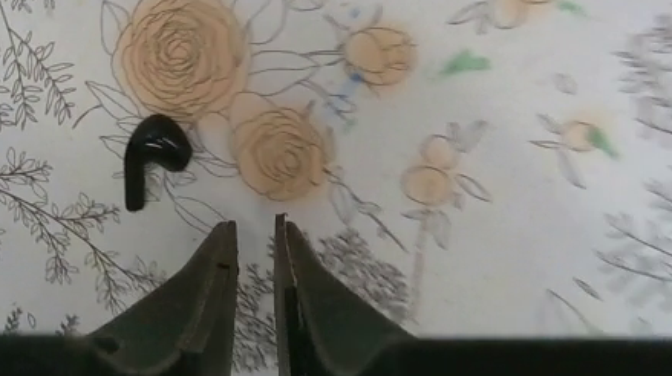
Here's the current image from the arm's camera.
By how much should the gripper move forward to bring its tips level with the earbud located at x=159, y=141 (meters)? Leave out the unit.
0.036
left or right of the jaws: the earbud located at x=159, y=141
left
